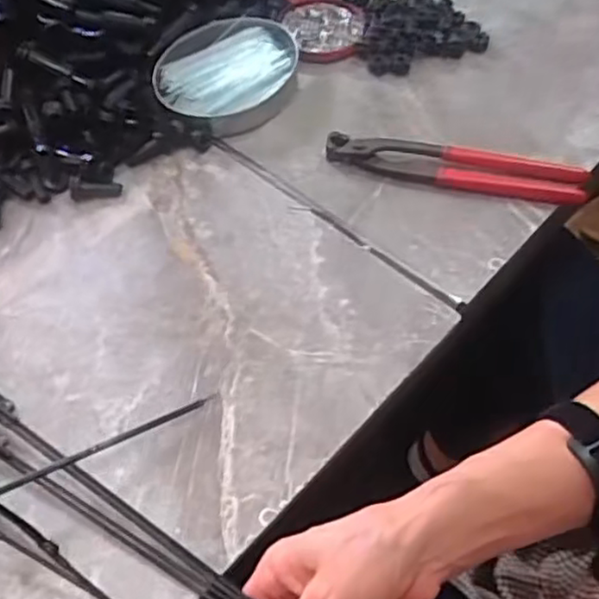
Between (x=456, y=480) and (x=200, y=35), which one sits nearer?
(x=456, y=480)

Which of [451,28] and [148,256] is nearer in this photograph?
[148,256]

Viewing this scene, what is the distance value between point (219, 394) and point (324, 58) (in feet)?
1.113

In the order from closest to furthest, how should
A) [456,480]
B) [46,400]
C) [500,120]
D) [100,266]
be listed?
[456,480], [46,400], [100,266], [500,120]

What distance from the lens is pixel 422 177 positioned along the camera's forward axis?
534mm

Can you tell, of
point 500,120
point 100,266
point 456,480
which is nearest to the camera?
point 456,480

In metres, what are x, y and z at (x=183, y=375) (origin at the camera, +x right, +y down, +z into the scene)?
(-0.077, 0.050, 0.456)

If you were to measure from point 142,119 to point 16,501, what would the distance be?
0.310 meters

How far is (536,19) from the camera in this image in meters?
0.643

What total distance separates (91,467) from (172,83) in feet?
1.084

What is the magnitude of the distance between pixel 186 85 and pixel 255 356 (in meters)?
0.261

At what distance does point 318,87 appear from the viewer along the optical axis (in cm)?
60.1

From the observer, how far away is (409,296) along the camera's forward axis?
0.484 m

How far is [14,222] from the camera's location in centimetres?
53.2

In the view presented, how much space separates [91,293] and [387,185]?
239 millimetres

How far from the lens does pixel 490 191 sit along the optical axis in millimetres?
529

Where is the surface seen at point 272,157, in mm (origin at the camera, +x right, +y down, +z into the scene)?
(-22, -117, 565)

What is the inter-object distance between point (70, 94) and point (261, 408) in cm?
31.8

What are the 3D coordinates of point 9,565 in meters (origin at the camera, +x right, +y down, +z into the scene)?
(-0.164, 0.151, 0.388)

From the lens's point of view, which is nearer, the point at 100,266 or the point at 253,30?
the point at 100,266

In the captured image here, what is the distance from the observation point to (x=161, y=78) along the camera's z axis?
0.586 meters

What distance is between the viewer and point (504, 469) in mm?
378

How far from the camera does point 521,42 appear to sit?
63.0 cm
